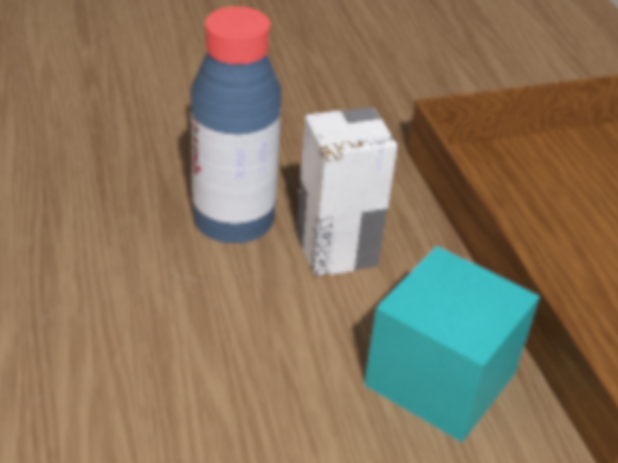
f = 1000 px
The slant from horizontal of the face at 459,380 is 90°.
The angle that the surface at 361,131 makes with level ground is 0°.
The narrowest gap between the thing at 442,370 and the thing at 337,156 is 0.04 m.
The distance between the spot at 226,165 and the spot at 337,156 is 0.06 m.
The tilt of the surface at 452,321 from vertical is 90°.
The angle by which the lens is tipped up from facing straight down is 49°.
